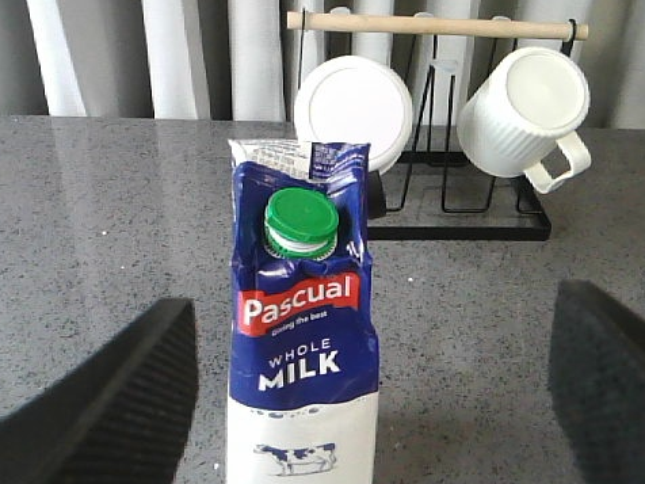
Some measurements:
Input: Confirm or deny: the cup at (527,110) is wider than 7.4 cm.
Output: Yes.
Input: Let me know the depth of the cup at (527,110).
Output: 49.1 cm.
